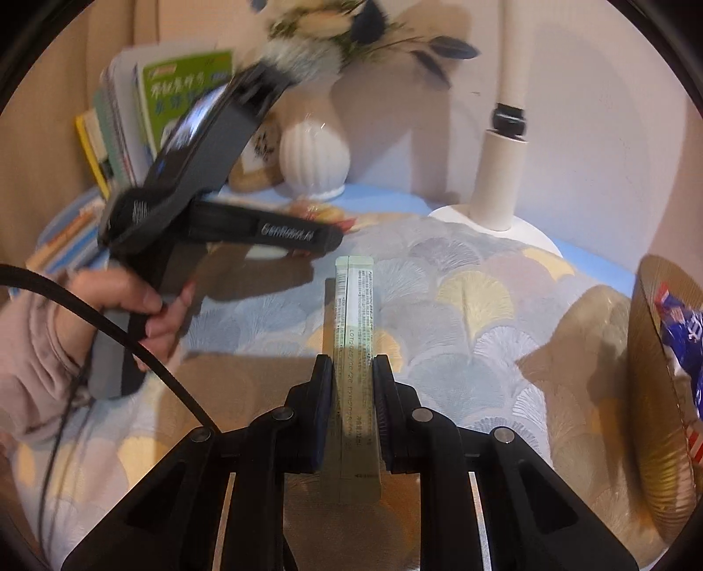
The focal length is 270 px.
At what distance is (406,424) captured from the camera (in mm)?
76

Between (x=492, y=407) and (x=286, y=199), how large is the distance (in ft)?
1.095

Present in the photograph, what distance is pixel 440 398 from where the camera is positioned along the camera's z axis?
0.421 ft

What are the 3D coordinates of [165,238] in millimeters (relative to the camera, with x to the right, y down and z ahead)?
(-83, -24, 102)

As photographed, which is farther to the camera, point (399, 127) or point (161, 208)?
point (399, 127)

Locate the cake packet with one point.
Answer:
(323, 215)

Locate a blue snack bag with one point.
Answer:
(686, 334)

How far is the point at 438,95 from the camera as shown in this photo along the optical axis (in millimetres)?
244

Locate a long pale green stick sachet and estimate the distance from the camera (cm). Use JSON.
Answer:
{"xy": [354, 299], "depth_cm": 15.0}

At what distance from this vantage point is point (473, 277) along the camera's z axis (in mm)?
179

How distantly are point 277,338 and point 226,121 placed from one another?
0.417 feet

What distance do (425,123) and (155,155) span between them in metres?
0.371

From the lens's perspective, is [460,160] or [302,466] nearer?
[302,466]

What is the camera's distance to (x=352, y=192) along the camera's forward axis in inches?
13.97

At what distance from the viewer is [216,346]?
0.157m

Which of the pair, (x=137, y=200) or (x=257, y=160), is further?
(x=257, y=160)

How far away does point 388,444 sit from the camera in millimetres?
71

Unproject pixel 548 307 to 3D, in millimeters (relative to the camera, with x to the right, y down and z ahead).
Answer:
(147, 12, 158)

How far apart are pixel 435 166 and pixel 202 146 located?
29.0 cm

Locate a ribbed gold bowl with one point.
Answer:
(650, 352)

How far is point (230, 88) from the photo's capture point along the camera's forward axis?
0.097m

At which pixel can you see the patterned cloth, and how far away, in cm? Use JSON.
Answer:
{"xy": [462, 308], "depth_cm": 16.9}
